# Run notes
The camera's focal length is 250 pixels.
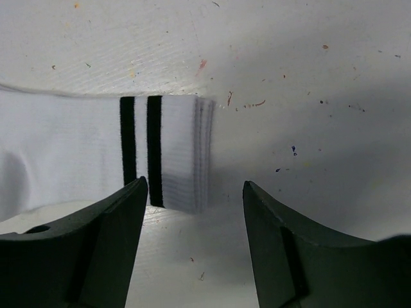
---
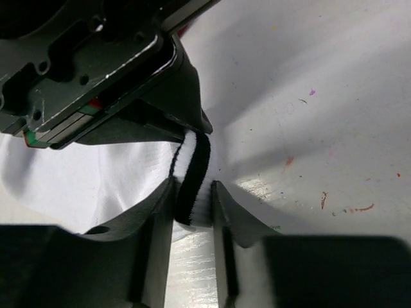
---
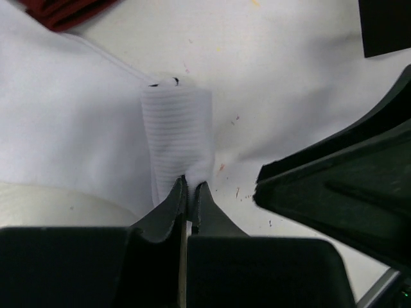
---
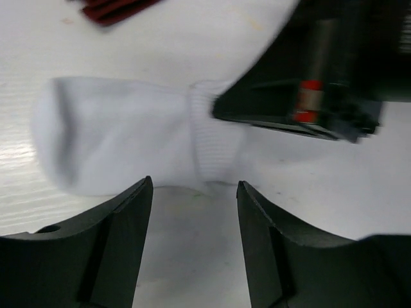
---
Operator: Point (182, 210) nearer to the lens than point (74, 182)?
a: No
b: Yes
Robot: a: No
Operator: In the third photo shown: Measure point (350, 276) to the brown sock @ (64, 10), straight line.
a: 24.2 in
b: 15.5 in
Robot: b: 15.5 in
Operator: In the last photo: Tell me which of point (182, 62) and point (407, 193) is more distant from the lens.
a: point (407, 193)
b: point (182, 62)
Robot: a: point (407, 193)
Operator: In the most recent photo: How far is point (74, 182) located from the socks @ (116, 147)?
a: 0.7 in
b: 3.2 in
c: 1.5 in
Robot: c: 1.5 in
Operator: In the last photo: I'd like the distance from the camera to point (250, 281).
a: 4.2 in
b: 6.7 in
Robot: a: 4.2 in
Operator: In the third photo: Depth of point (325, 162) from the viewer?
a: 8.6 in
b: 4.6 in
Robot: b: 4.6 in
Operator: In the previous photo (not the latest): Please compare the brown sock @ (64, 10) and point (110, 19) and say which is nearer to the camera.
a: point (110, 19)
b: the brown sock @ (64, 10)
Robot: b: the brown sock @ (64, 10)
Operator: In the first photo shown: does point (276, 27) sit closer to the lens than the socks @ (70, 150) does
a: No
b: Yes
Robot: b: Yes
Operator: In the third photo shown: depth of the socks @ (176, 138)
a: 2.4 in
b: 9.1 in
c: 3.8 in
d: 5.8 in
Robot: d: 5.8 in
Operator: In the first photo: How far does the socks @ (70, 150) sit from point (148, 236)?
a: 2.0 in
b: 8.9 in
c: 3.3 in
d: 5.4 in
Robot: c: 3.3 in
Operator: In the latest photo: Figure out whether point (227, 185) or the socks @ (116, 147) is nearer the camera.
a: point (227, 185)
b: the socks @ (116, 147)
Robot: b: the socks @ (116, 147)
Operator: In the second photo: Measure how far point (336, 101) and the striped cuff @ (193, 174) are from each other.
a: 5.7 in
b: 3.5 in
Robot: b: 3.5 in
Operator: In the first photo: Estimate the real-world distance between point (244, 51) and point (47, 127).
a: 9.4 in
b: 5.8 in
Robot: b: 5.8 in
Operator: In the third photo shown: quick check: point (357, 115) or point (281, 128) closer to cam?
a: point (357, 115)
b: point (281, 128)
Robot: b: point (281, 128)
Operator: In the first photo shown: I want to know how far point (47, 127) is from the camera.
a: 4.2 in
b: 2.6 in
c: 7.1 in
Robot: c: 7.1 in
